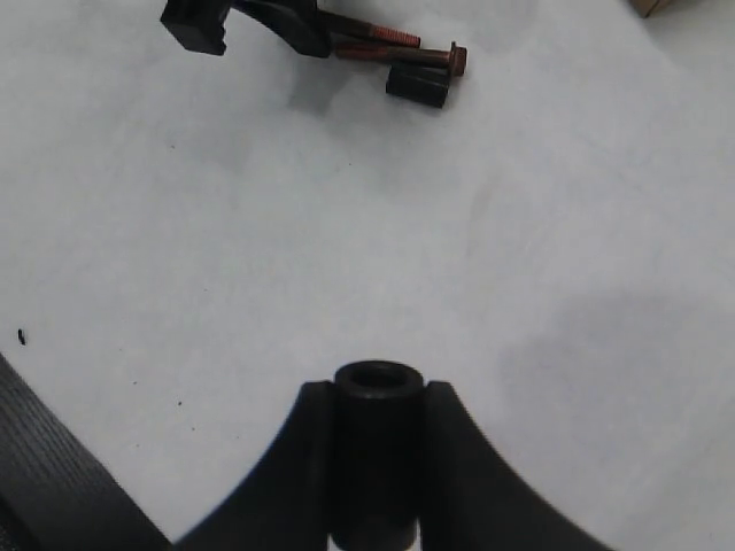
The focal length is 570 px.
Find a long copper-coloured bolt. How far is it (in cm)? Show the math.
Location: (453, 60)
Opposite edges: (360, 59), (466, 59)
Apparent size = 466 − 360 = 106 px
True size ≈ 5.9 cm
Distance from the camera = focal length × true size / apparent size = 570 × 5.9 / 106 = 31.7 cm
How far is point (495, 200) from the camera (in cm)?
31.2
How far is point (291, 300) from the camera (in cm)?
29.7
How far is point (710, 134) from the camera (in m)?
0.323
